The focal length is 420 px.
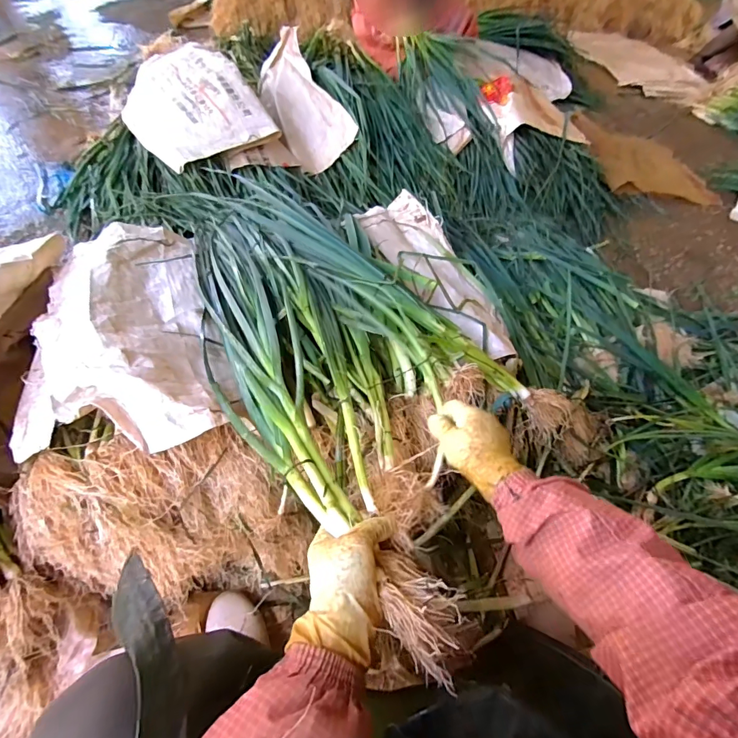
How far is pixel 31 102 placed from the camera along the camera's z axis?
1.723m

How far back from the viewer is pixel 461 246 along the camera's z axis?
44.93 inches

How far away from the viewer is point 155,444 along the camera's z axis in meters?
0.527

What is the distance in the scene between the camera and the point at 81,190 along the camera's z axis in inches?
48.01

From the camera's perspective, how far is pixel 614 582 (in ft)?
1.036

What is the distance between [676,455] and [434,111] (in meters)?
1.264

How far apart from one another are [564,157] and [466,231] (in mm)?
553

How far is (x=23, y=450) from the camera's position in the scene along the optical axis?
0.544m

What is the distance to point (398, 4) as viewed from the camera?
1.635 m

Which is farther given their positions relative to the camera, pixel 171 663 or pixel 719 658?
pixel 171 663

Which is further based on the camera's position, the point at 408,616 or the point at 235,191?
the point at 235,191

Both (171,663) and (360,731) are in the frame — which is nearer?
(360,731)

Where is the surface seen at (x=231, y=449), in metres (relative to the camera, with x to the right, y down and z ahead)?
(-0.187, 0.110, 0.566)

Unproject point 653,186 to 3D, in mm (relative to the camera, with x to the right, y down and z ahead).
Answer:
(1168, -750, 1709)

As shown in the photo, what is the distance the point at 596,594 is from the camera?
0.320m

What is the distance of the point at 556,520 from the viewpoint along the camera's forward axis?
35.9 cm

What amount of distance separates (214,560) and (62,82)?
240.9 centimetres

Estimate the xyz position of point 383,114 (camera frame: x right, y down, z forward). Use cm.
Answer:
(4.5, -77.7, 127.3)

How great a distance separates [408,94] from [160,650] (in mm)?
1688

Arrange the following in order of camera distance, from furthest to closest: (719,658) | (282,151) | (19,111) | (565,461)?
(19,111), (282,151), (565,461), (719,658)

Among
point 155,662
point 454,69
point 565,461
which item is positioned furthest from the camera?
point 454,69

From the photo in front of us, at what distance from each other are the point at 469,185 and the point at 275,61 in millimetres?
728

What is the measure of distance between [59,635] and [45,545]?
0.495 ft
